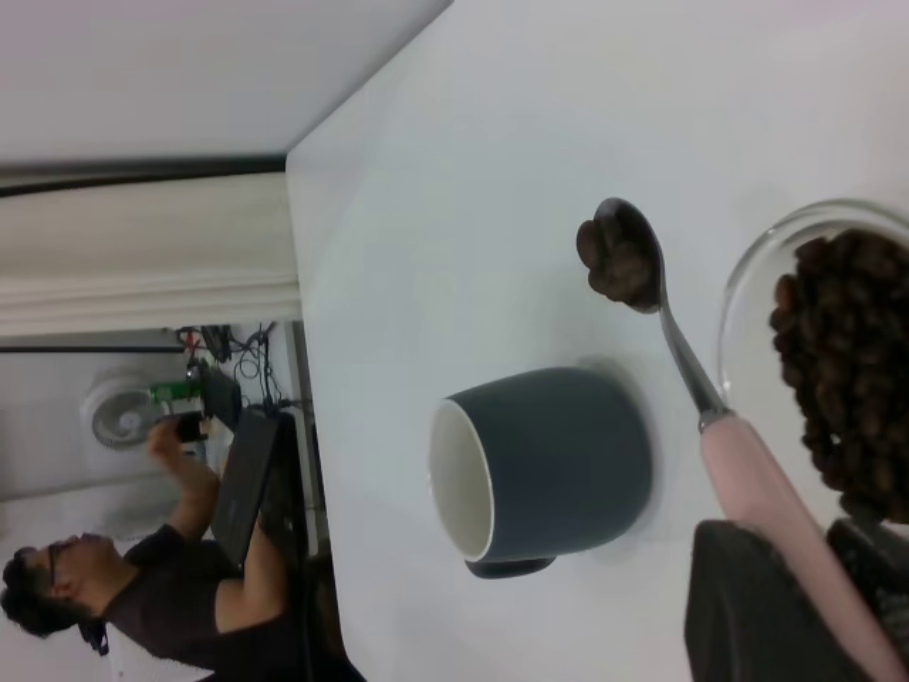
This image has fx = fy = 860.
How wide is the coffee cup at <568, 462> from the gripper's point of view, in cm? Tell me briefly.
Around 11.3 cm, I'd say.
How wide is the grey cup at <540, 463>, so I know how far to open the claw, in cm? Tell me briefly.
Looks like 11.4 cm.
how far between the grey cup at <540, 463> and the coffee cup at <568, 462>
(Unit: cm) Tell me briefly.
Straight line: 1.5 cm.
